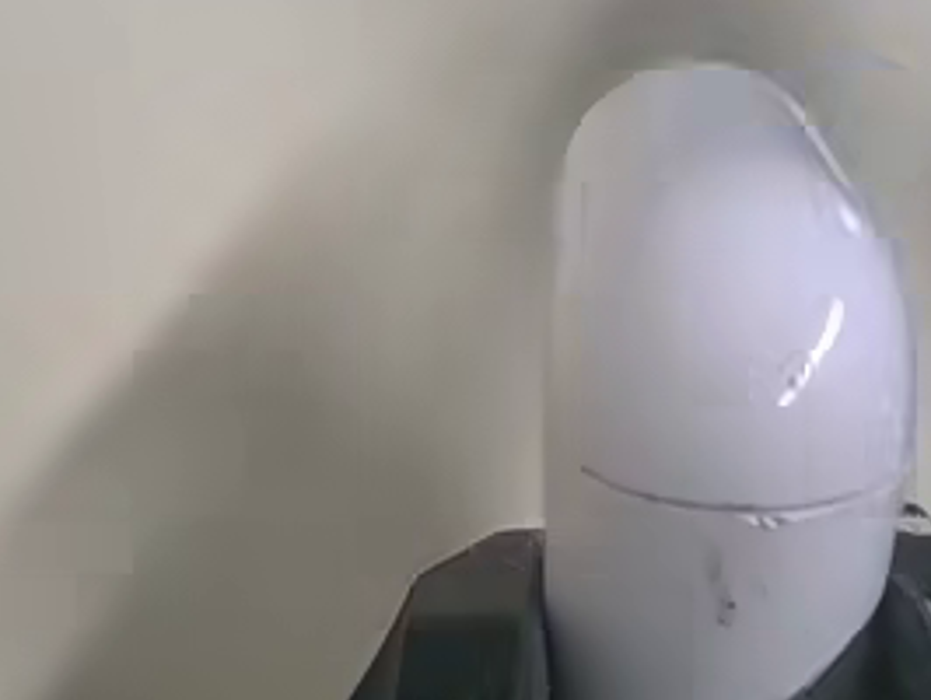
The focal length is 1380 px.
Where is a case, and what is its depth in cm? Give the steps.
Pixel: (729, 467)
Edge pixels: (547, 462), (911, 462)
Apparent span = 911 - 547 = 364 px
Physical span ~ 1.9 cm
Depth = focal length * physical span / apparent span = 1380 * 1.9 / 364 = 7.2 cm
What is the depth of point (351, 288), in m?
0.162
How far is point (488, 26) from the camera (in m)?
0.221
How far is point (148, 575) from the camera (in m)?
0.121
